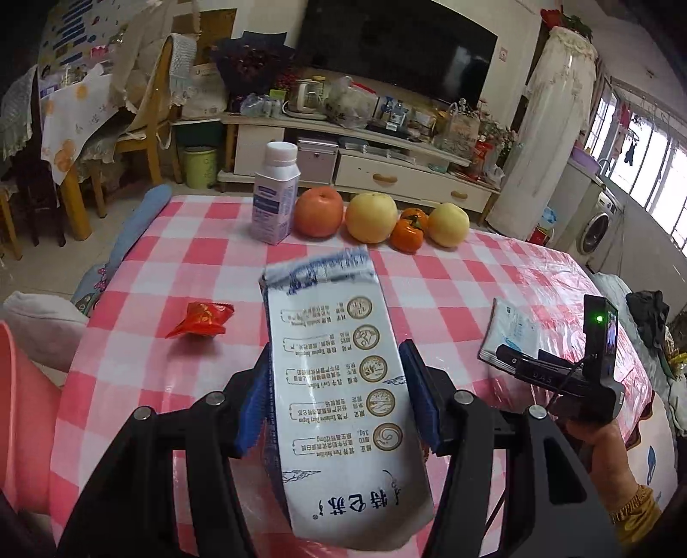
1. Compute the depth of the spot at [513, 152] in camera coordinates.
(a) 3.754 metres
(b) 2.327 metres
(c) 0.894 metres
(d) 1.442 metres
d
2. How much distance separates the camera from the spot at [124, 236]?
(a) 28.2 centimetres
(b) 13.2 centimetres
a
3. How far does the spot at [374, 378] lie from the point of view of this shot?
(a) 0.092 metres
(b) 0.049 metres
a
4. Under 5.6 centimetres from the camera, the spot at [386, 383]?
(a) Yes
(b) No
b
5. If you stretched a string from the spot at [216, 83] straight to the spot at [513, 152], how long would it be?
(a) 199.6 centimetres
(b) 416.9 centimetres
a
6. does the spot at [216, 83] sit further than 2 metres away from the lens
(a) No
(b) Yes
a
